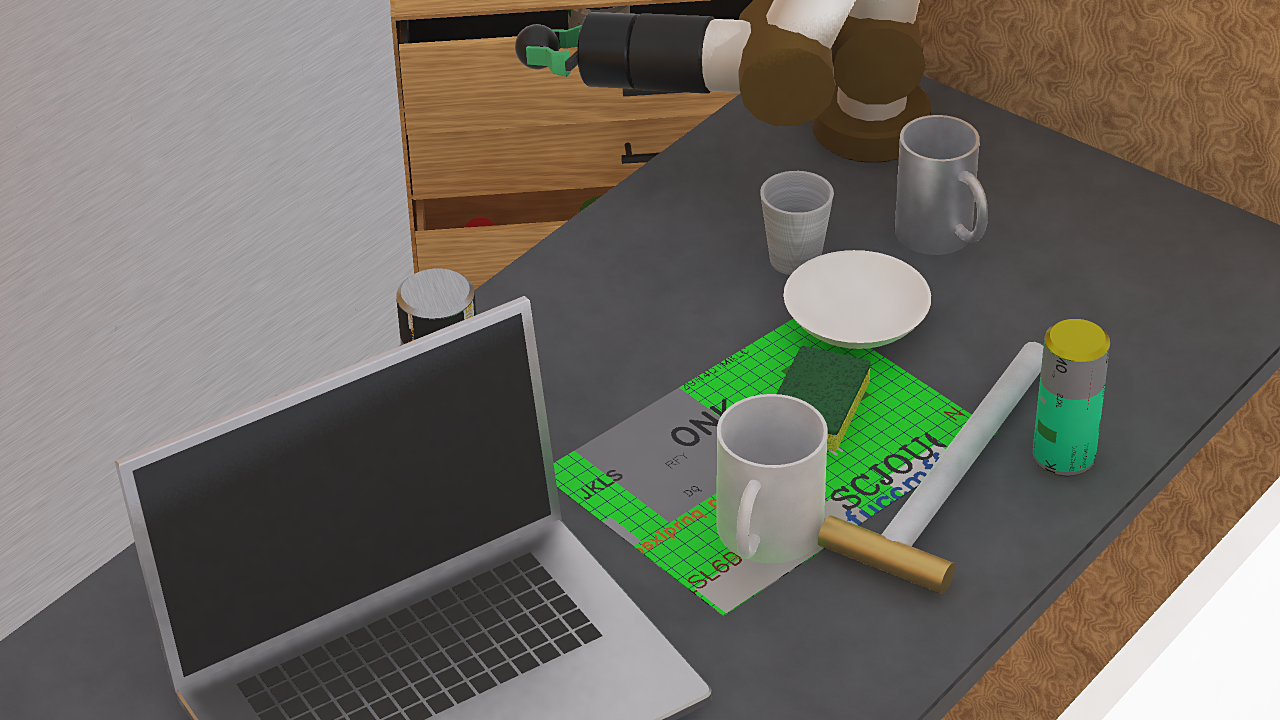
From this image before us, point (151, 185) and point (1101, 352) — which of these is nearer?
point (1101, 352)

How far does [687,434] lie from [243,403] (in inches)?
61.57

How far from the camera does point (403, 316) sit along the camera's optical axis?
2243 mm

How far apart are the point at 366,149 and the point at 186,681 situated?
7.253ft

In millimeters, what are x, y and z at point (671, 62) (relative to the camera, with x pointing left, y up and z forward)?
(-29, 276, 2479)

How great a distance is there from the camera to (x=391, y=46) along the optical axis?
441.1 cm

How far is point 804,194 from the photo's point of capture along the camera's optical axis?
2.454 m

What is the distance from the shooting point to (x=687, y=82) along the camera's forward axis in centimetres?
248.7

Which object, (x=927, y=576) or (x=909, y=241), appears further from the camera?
(x=909, y=241)

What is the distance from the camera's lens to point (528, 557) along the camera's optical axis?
2159 mm

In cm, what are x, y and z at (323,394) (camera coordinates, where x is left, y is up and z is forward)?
(23.8, -2.6, 201.3)

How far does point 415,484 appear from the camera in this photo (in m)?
2.097

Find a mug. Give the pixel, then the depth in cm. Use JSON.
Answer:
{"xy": [939, 186], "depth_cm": 242.1}

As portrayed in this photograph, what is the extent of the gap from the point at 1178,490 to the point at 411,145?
109.9 centimetres

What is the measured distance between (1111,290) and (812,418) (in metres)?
0.413

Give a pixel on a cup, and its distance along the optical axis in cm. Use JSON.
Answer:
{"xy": [795, 217], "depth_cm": 239.7}

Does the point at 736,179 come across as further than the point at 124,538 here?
No

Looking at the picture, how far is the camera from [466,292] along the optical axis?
2247 mm

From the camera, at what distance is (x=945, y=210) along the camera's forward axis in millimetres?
2439
